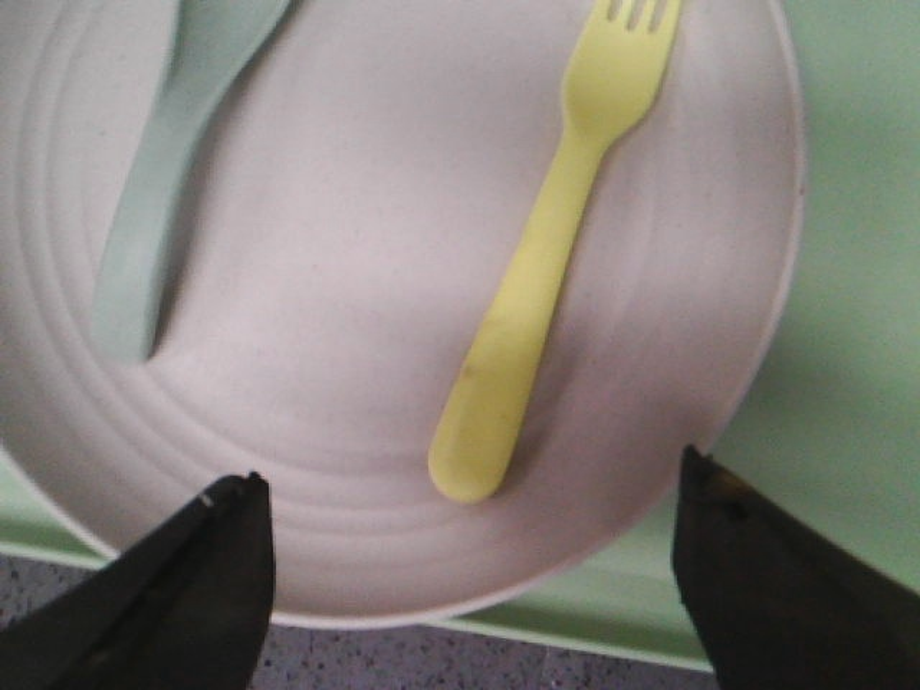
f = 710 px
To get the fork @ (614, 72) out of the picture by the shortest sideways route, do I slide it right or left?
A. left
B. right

B

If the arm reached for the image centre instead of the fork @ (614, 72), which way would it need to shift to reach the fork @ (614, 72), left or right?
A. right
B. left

A

